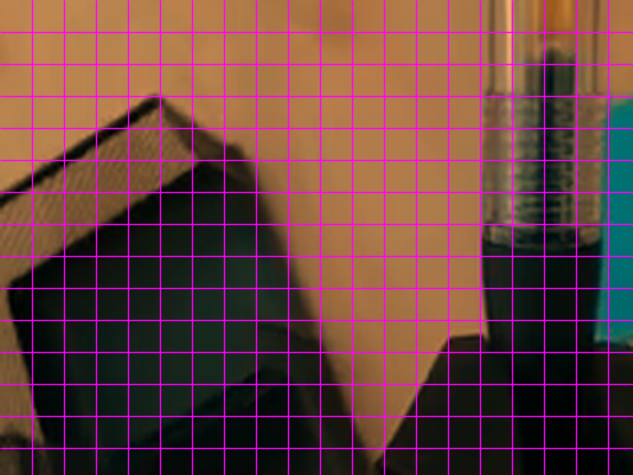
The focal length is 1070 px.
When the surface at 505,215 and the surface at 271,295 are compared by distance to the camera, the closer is the surface at 505,215.
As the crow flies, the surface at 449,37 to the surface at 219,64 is 93 mm.
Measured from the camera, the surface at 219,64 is 414 mm away.
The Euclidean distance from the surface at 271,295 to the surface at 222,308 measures 19 mm.
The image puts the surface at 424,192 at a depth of 358 mm.
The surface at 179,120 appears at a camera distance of 379 mm.
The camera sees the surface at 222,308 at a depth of 375 mm.
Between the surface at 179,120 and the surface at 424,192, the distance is 89 mm.
